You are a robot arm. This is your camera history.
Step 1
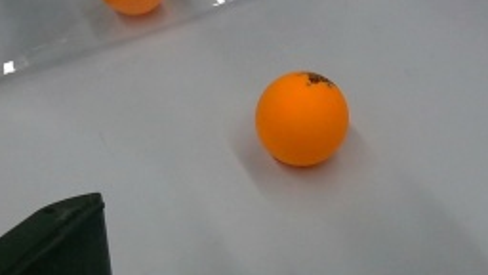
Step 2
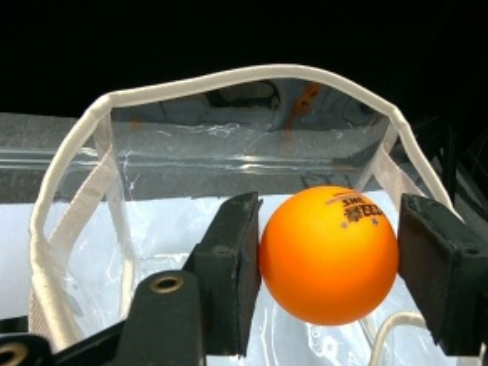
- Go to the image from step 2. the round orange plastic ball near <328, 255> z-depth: 7.7 cm
